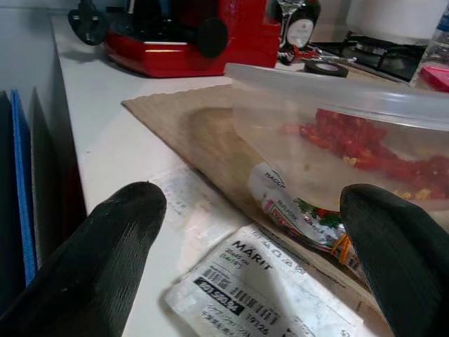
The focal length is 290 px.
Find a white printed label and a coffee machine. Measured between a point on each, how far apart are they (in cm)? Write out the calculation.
White printed label: at (253, 288), depth ≈ 14.2 cm
Coffee machine: at (205, 34), depth ≈ 36.2 cm
Offset in the image plane ≈ 23.4 cm
Depth offset = 36.2 - 14.2 = 22.0 cm
Total distance = √(offset in the image plane² + depth offset²) = √(23.4² + 22.0²) = 32.1 cm
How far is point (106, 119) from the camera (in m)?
0.278
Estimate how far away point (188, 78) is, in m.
0.399
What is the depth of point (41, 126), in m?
0.511
